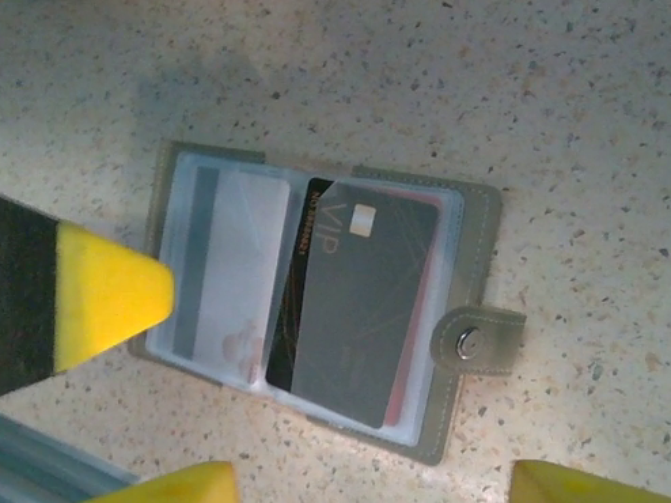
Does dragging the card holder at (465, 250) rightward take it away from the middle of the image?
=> yes
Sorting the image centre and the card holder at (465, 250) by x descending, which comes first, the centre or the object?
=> the object
